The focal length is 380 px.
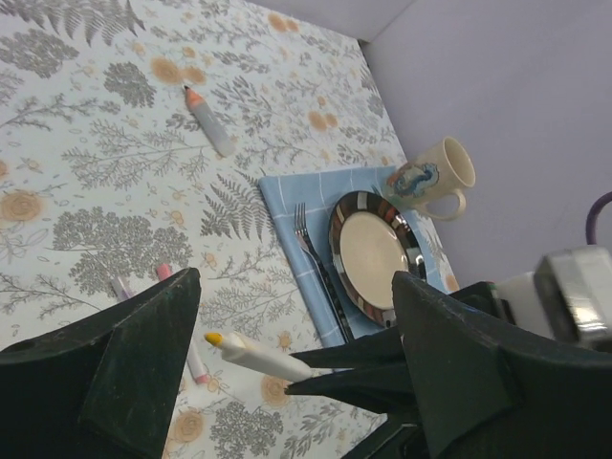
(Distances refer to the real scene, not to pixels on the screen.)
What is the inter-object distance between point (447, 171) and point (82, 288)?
524mm

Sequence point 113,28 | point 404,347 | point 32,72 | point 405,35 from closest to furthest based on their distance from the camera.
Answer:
point 404,347 < point 32,72 < point 113,28 < point 405,35

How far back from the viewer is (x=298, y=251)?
0.503 m

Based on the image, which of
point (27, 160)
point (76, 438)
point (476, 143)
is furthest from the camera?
point (476, 143)

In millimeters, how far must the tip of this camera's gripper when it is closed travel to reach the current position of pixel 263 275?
318

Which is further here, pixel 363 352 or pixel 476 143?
pixel 476 143

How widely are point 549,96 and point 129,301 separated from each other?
0.774 meters

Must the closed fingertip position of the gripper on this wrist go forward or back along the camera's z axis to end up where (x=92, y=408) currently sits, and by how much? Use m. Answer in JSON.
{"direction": "back", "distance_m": 0.076}

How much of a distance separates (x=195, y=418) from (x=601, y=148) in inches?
28.30

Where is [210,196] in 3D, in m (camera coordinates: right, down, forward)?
(-0.106, -0.044, 0.454)

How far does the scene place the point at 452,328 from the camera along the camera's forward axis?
9.2cm

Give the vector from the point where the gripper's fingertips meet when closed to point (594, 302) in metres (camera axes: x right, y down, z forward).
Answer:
(0.129, 0.012, 0.010)

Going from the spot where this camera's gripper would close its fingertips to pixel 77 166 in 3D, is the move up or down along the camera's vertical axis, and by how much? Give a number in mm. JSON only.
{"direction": "up", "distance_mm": 83}

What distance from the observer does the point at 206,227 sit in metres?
0.436

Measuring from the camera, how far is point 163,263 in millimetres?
389

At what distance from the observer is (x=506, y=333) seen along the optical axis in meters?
0.084

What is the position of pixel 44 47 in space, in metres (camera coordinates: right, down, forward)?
(-0.266, -0.194, 0.388)

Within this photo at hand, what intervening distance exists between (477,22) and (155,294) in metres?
0.837

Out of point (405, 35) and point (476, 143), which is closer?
point (476, 143)

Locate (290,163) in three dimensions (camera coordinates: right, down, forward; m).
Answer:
(-0.012, -0.105, 0.565)

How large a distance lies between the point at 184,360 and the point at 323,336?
0.368 m

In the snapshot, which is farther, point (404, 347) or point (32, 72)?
point (32, 72)

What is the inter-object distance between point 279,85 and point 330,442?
52.5 cm

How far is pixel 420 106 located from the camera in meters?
0.819

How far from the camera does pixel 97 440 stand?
7.6 cm

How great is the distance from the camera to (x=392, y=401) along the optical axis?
0.778 feet

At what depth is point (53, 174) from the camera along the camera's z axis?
35.1 centimetres
